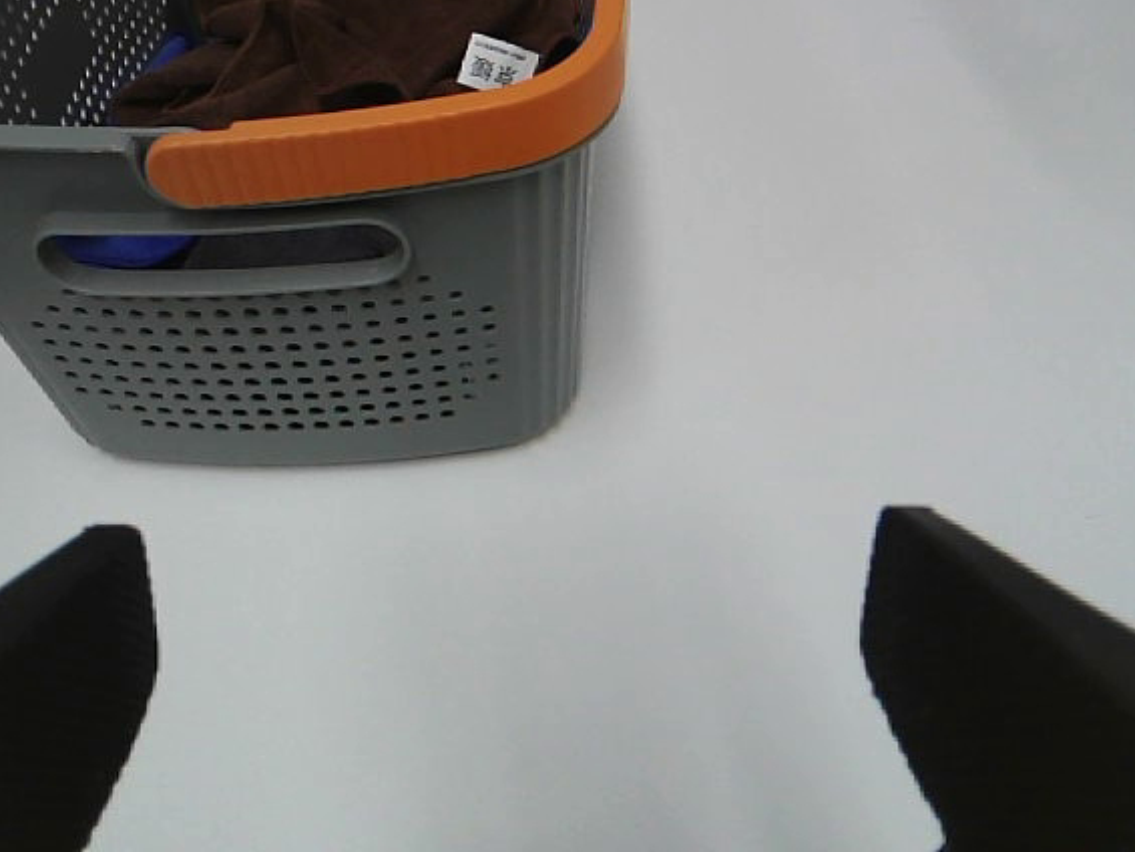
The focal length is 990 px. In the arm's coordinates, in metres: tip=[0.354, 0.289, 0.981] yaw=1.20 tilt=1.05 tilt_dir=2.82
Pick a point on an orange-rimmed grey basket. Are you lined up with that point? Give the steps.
Orange-rimmed grey basket: at (296, 360)
Spot straight below the gripper: below the picture
Gap right in the picture ≈ -0.087 m
Gap up in the picture ≈ 0.175 m
Picture right, in the arm's axes = (cos(yaw), sin(yaw)) = (cos(1.20), sin(1.20)) = (0.362, 0.932)
Picture up, in the arm's axes = (-sin(yaw), cos(yaw)) = (-0.932, 0.362)
Move = gap right × picture right + gap up × picture up = -0.087 × (0.362, 0.932) + 0.175 × (-0.932, 0.362) = (-0.195, -0.018) m
New position = tip + move = (0.354, 0.289) + (-0.195, -0.018) = (0.159, 0.271) m
Length of the move = √((-0.195)² + (-0.018)²) = 0.196 m
Lined up (within 0.02 m)? 0.196 ≥ 0.02, so no
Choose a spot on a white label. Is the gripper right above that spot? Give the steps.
White label: at (501, 63)
Spot straight below the gripper: below the picture
Gap right in the picture ≈ -0.010 m
Gap up in the picture ≈ 0.351 m
Picture right, in the arm's axes = (cos(yaw), sin(yaw)) = (cos(1.20), sin(1.20)) = (0.362, 0.932)
Picture up, in the arm's axes = (-sin(yaw), cos(yaw)) = (-0.932, 0.362)
Move = gap right × picture right + gap up × picture up = -0.010 × (0.362, 0.932) + 0.351 × (-0.932, 0.362) = (-0.331, 0.118) m
New position = tip + move = (0.354, 0.289) + (-0.331, 0.118) = (0.023, 0.407) m
Length of the move = √((-0.331)² + 0.118²) = 0.351 m
Lined up (within 0.02 m)? 0.351 ≥ 0.02, so no
